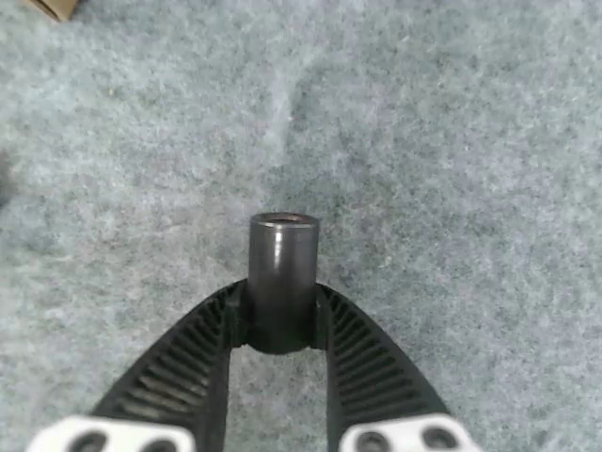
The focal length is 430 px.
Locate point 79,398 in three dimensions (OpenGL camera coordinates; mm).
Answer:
(-67, -54, -132)

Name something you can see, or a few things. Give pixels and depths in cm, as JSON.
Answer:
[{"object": "dark sleeve", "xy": [283, 273], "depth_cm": 11.4}]

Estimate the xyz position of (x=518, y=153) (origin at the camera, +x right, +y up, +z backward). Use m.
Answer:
(0.076, 0.023, -0.146)

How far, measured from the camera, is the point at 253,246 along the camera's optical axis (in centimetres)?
11.7

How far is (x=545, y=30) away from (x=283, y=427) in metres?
0.160

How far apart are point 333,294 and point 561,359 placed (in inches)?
3.61

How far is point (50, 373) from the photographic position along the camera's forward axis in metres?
0.131

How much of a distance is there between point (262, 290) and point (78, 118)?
0.252 ft

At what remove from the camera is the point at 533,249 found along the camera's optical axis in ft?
0.485

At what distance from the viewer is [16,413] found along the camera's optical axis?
0.130 meters

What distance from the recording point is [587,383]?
15.2 centimetres

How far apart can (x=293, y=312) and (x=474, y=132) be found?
0.086 m

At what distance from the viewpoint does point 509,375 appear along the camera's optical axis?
14.8 centimetres

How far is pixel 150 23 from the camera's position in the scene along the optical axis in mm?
131

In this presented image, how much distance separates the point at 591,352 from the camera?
15.2 centimetres
